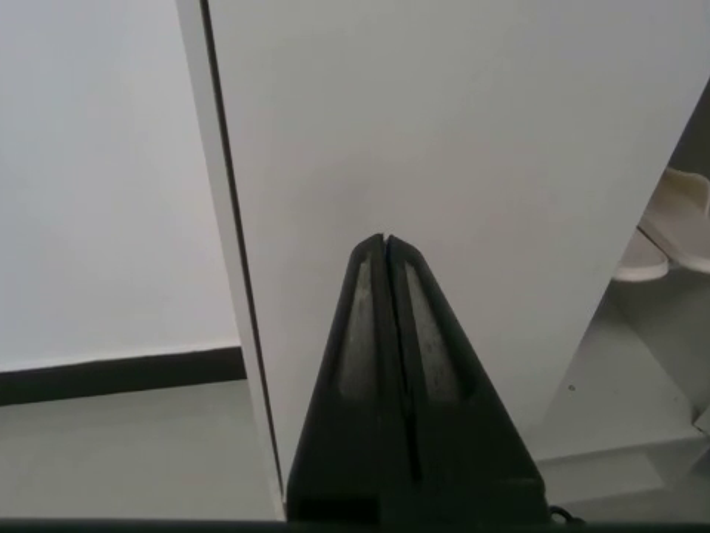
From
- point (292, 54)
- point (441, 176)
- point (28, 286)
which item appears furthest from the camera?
point (28, 286)

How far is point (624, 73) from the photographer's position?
0.215 metres

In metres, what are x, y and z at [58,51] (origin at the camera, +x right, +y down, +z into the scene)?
(-0.258, -0.187, 0.413)

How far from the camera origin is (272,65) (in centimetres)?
18.2

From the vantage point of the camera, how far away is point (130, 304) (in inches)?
23.48

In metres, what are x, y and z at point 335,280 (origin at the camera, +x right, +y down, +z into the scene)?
(-0.011, 0.008, 0.258)

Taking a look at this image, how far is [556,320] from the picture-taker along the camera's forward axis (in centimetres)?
32.3

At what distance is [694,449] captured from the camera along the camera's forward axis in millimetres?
557

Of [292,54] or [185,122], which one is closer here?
[292,54]

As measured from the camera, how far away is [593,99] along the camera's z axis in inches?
8.68

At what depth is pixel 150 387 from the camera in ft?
2.214

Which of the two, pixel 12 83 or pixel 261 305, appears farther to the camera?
pixel 12 83

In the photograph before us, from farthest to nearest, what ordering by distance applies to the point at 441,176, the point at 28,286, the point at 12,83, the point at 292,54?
1. the point at 28,286
2. the point at 12,83
3. the point at 441,176
4. the point at 292,54

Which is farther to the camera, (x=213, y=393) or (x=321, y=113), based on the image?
(x=213, y=393)

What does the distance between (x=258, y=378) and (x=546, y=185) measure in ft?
0.651

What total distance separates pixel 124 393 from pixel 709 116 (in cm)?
78.9

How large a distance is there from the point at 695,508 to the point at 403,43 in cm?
70.0

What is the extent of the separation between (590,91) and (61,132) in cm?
45.8

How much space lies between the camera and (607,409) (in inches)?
21.66

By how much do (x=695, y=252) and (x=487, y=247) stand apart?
256 millimetres

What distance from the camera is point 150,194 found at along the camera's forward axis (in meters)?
0.510

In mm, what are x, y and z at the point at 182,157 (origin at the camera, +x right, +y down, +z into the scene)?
(-177, -111, 491)

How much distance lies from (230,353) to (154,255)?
0.183 m
